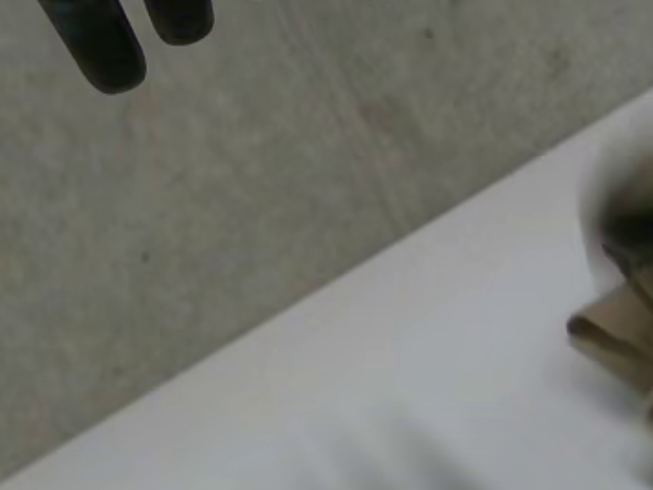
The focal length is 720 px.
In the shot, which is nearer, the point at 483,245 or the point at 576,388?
the point at 576,388

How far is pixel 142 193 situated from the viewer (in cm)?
59.7

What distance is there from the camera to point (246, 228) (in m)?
0.623

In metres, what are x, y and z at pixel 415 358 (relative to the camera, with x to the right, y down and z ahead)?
(0.052, 0.066, 0.418)

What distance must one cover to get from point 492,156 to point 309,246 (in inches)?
7.71

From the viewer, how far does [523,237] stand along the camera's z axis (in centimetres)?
50.6

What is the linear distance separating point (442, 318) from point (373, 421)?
10.2 centimetres

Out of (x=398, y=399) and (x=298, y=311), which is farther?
(x=298, y=311)

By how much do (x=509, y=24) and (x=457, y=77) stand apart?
0.239 ft

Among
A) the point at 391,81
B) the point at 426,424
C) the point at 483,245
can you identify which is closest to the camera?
the point at 426,424

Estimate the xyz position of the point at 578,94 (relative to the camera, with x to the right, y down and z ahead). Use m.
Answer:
(0.249, -0.149, 0.690)

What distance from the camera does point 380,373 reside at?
1.390ft

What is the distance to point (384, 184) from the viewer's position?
2.133ft

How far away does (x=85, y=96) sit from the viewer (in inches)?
22.71

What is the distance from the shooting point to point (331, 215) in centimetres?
64.1

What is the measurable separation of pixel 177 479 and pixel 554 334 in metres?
0.236

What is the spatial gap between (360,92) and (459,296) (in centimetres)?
23.9

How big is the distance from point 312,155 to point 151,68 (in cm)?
14.7

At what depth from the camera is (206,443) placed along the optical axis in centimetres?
45.9

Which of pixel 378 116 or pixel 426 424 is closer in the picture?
pixel 426 424

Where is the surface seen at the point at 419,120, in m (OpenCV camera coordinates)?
(0.085, -0.113, 0.650)

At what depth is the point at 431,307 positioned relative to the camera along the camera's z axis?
0.480m

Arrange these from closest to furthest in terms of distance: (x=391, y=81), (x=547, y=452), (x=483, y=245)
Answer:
1. (x=547, y=452)
2. (x=483, y=245)
3. (x=391, y=81)
